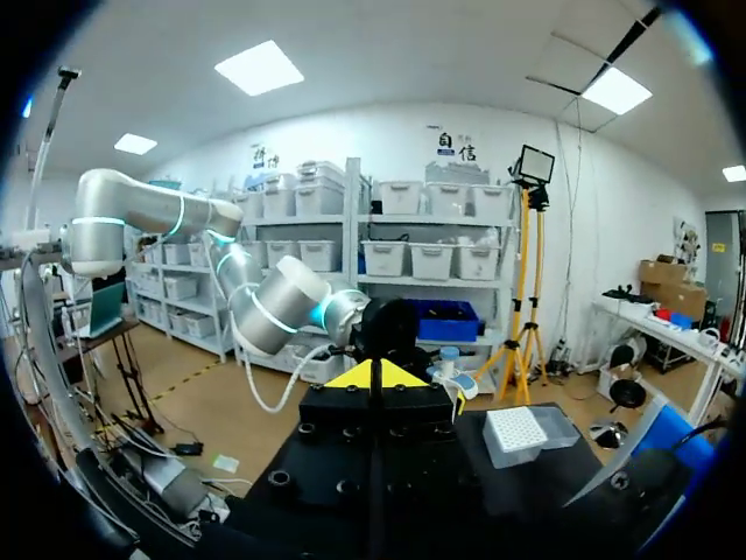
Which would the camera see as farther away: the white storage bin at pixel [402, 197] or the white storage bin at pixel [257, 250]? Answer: white storage bin at pixel [257, 250]
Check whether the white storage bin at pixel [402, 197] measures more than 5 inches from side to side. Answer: yes
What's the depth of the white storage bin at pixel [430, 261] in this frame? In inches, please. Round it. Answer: 61
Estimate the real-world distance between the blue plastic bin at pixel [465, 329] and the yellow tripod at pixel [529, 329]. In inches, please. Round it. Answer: 23
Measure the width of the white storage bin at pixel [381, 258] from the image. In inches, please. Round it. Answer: 10
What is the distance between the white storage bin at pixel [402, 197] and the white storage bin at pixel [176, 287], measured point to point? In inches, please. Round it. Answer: 106
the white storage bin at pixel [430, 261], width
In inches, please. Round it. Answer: 9
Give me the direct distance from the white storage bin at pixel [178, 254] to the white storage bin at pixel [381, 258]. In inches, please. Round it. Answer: 95
